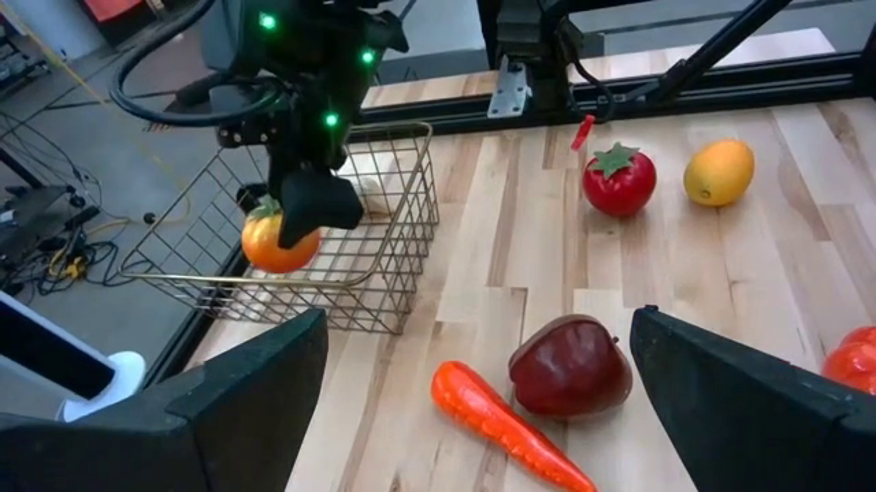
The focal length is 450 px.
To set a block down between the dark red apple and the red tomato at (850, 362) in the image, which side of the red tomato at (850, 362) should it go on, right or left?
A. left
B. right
A. left
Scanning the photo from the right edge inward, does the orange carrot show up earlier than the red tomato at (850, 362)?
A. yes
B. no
B. no
